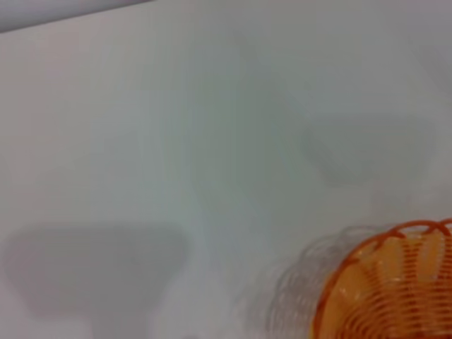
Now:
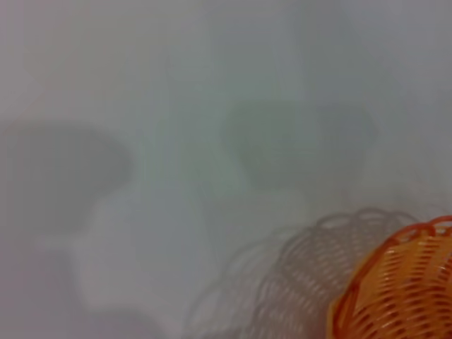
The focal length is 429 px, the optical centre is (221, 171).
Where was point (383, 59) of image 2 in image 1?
out of view
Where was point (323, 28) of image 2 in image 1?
[442, 77]
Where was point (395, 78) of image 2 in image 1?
out of view
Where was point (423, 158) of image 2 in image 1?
out of view
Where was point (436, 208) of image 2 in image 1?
out of view
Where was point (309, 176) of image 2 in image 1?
out of view
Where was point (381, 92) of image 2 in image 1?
out of view
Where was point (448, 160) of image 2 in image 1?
out of view
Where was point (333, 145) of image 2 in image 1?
out of view
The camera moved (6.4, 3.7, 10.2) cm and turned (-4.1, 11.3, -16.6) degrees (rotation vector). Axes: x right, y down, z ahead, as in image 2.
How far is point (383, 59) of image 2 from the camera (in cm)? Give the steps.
In image 1: out of view, so can't triangulate
Estimated depth ≈ 32.1 cm
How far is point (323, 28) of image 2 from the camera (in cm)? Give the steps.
In image 1: (442, 77)
Lens distortion: small
Without the rotation = (442, 77) rotated by (4.1, -11.3, 16.6) degrees = (367, 105)
Parallax in y = 105 − 28 = 77 px
Pixels from centre = 105 − 171 = -66 px
Depth = (focal length × move down − pixels from centre × move ahead) ÷ parallax = (429 × 3.7 − (-66) × 10.2) ÷ 77 = (1587.3 − (-673.2)) ÷ 77 = 2260.5 ÷ 77 = 29.4 cm
